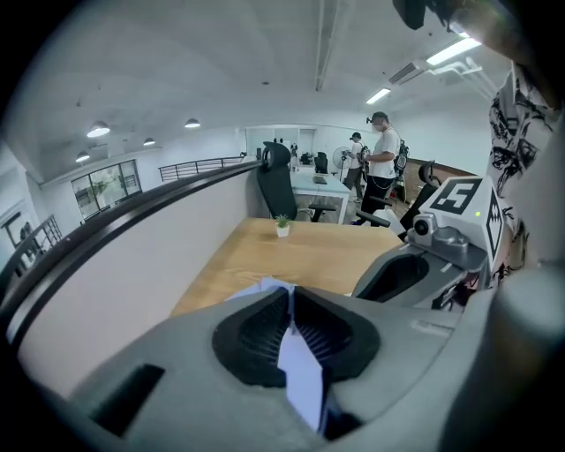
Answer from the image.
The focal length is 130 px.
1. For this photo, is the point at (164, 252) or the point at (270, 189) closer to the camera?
the point at (164, 252)
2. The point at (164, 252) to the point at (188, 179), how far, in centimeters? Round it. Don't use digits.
twenty-five centimetres
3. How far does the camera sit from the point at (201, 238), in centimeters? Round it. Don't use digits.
thirty-eight centimetres
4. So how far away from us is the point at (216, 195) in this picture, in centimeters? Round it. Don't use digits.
forty-four centimetres
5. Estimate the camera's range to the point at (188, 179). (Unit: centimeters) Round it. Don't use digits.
thirty-seven centimetres
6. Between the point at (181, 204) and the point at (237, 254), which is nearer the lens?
the point at (181, 204)
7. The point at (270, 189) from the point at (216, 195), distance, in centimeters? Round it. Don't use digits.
thirty-seven centimetres
